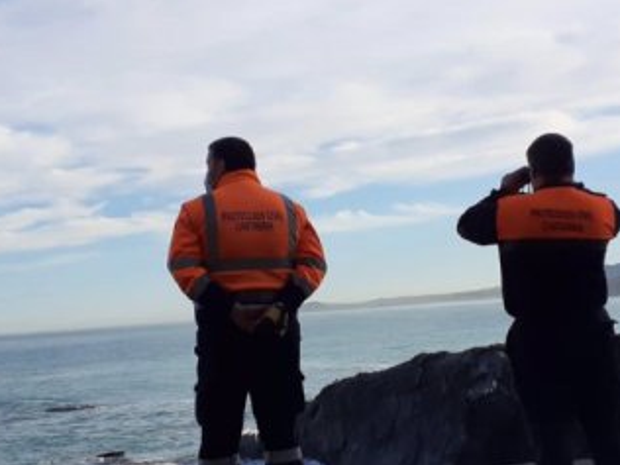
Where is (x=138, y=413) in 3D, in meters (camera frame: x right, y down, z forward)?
(-9.65, 10.18, 56.00)

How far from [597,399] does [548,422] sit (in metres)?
0.32

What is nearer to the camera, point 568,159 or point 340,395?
point 568,159

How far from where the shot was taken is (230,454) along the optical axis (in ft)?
17.7

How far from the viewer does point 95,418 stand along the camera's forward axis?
55.1 m

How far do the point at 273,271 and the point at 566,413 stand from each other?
1801 mm

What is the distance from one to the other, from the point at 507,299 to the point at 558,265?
348 mm

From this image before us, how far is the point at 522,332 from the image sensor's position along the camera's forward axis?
545 centimetres

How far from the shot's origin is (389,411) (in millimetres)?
25231

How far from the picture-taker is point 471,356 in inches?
911

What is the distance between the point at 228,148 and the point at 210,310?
991 mm

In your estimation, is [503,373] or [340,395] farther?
[340,395]

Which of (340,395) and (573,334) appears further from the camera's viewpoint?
(340,395)

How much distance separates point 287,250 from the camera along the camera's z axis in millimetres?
5468

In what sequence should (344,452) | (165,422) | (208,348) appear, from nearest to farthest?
(208,348), (344,452), (165,422)

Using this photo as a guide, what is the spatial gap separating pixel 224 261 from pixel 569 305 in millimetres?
1905

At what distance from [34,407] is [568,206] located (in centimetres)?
6624

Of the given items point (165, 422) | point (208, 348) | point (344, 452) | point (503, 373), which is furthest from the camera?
point (165, 422)

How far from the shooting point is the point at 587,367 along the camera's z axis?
540cm

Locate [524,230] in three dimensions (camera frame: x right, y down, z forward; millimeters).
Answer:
(1180, -11, 5362)

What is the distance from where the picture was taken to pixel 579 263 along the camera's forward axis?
17.6 feet

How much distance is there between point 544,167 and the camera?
18.1 feet

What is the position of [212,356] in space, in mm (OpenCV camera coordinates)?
(-518, 662, 5305)
